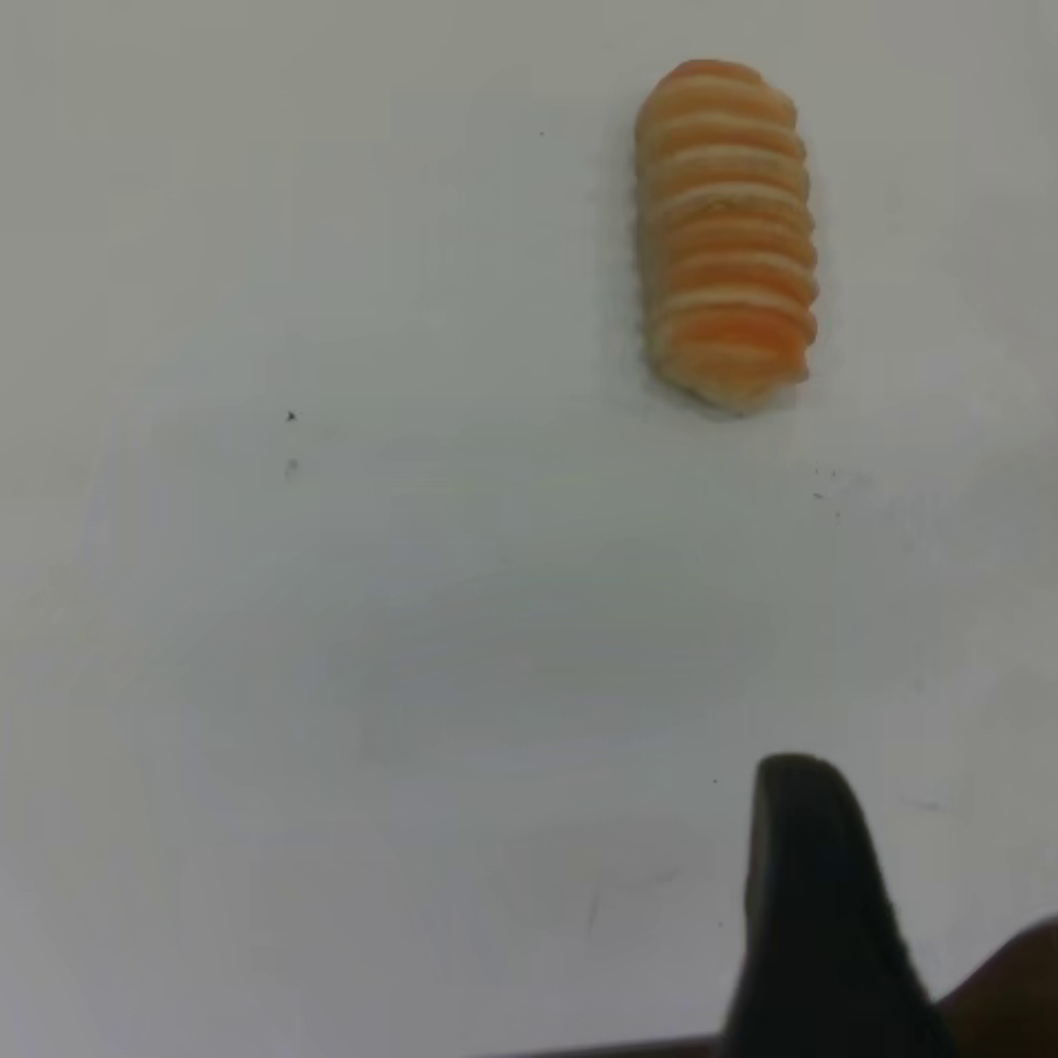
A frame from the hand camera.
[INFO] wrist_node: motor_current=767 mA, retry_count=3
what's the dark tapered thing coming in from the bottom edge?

It looks like one of the gripper's fingers.

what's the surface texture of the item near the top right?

ridged, with crosswise grooves

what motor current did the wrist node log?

The logged motor current was 767 mA.

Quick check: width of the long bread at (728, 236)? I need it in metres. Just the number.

0.066

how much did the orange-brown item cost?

can't tell from the photo

